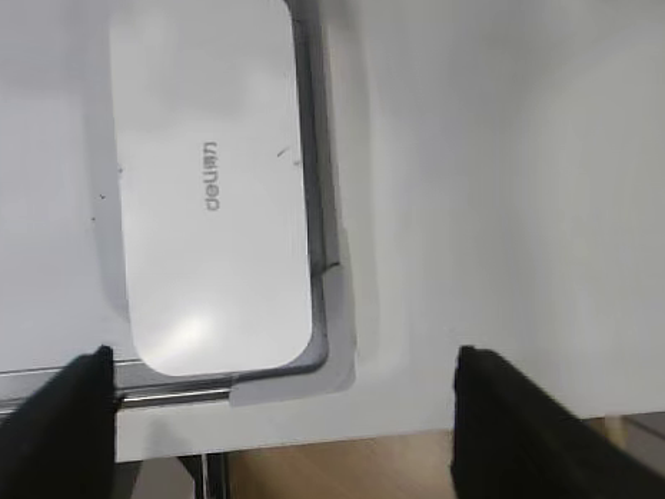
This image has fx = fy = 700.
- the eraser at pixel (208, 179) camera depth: 230 millimetres
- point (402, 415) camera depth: 287 millimetres
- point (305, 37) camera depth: 266 millimetres
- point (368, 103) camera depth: 277 millimetres
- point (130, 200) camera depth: 228 millimetres
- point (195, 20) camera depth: 235 millimetres
